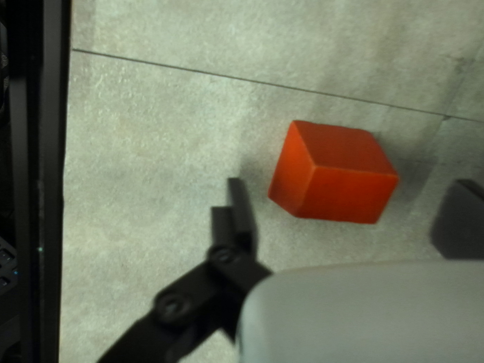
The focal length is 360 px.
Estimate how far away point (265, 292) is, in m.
0.077
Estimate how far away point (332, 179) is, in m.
0.141
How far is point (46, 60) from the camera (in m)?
0.136
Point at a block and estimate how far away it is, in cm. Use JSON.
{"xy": [334, 174], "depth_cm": 14.0}
